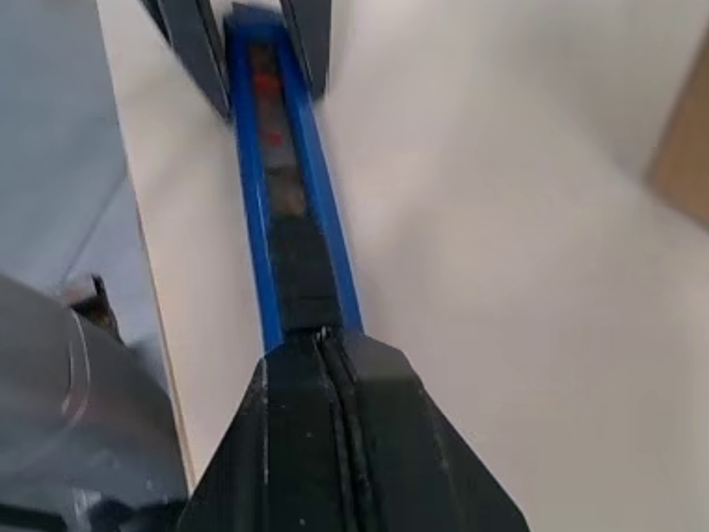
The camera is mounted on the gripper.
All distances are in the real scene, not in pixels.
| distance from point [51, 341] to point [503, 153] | 292 mm |
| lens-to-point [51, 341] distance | 367 mm |
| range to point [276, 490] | 61 mm |
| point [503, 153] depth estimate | 152 mm |
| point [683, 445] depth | 119 mm |
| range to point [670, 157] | 137 mm |
